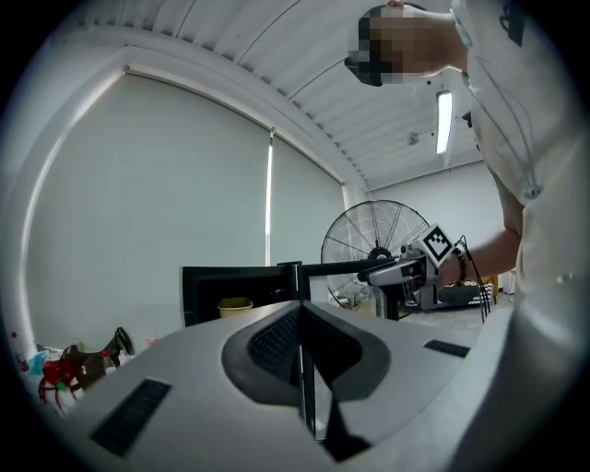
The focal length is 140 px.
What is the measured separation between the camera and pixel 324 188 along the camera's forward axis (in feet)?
6.742

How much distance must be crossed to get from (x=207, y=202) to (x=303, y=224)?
100.1 centimetres

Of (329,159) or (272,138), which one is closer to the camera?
(272,138)

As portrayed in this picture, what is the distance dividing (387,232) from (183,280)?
1017 mm

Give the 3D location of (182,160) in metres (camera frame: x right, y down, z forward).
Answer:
(-0.795, -0.510, 0.740)

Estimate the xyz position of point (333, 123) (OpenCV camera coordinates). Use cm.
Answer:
(51.9, -156.2, 163.8)

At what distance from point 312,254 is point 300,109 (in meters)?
1.872

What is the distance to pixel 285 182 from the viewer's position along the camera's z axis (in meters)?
1.464

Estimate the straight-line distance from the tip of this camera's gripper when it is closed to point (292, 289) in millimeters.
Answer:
412

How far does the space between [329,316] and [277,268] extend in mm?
430

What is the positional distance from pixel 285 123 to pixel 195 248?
1.632 m

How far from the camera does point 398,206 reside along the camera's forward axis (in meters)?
0.775

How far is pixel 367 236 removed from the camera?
85.6cm

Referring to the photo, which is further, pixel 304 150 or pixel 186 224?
pixel 304 150

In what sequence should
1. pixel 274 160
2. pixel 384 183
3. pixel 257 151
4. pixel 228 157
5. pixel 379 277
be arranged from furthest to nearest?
pixel 384 183, pixel 274 160, pixel 257 151, pixel 228 157, pixel 379 277

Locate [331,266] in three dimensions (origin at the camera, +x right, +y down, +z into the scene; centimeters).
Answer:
(12.7, 12.0, 49.3)

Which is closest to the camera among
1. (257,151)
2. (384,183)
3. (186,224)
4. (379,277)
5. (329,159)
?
(379,277)

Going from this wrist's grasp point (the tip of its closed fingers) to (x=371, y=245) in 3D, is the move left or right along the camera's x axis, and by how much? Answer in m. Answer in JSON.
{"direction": "right", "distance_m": 0.476}

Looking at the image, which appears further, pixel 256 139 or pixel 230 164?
pixel 256 139

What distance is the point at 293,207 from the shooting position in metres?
1.488

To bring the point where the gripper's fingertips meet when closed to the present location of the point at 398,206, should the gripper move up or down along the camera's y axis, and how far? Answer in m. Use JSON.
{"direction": "up", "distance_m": 0.235}

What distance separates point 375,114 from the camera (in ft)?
4.512

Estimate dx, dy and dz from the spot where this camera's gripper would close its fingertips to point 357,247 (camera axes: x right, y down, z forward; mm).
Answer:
(389, 35, 758)

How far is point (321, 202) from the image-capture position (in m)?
1.919

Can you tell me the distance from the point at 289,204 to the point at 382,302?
1.221 m

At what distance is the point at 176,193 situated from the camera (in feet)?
2.337

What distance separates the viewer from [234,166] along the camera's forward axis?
105.0cm
